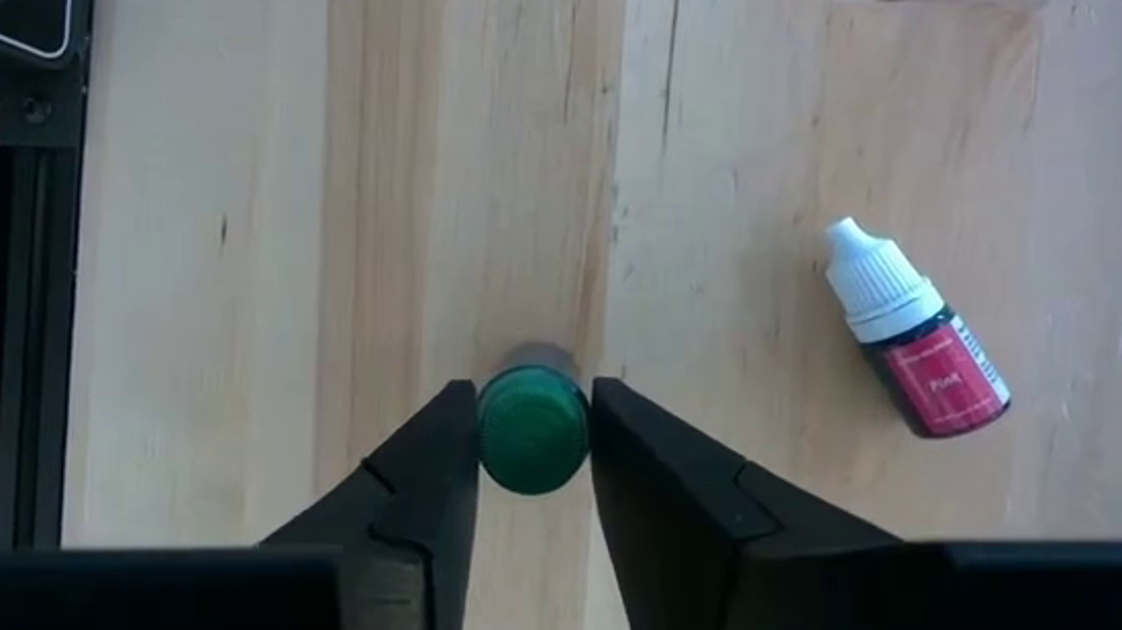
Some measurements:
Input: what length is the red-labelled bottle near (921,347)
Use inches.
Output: About 1.8 inches
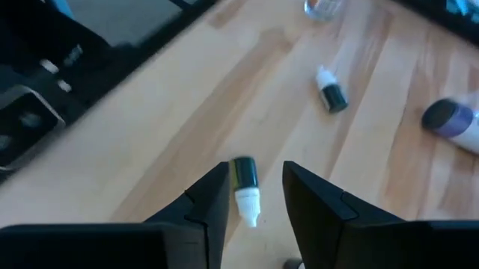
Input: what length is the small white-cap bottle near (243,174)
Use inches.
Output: About 1.9 inches
